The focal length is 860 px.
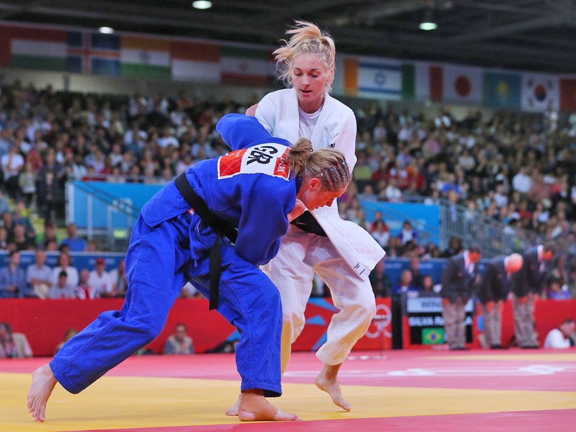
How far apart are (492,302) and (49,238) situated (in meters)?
7.41

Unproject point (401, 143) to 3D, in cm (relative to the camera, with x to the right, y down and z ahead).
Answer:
(295, -188, 2219)

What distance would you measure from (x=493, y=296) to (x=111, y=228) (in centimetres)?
657

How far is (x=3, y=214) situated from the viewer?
13656 mm

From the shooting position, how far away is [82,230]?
48.3ft

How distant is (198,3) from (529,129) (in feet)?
37.1

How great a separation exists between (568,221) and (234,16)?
9.88m

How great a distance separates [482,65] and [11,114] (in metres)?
15.8

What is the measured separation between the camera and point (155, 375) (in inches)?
301

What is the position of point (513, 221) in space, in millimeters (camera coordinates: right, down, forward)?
(5106, 121, 19391)

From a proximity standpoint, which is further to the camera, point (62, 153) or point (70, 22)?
point (70, 22)

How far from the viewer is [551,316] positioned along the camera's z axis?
16031mm

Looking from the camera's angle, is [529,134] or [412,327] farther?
[529,134]

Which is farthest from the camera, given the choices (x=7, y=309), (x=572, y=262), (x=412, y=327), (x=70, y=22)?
(x=70, y=22)

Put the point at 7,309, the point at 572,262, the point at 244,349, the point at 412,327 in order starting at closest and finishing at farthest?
the point at 244,349 → the point at 7,309 → the point at 412,327 → the point at 572,262

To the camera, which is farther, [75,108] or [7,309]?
[75,108]

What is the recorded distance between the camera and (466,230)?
59.3ft

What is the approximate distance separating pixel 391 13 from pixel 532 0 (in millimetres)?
3400

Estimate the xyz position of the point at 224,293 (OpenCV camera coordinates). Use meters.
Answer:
(-0.29, 0.35, 3.84)

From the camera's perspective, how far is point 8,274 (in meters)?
12.4

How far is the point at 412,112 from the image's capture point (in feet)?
82.5

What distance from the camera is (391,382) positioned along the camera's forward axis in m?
6.40

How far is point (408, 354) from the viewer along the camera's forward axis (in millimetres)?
12742
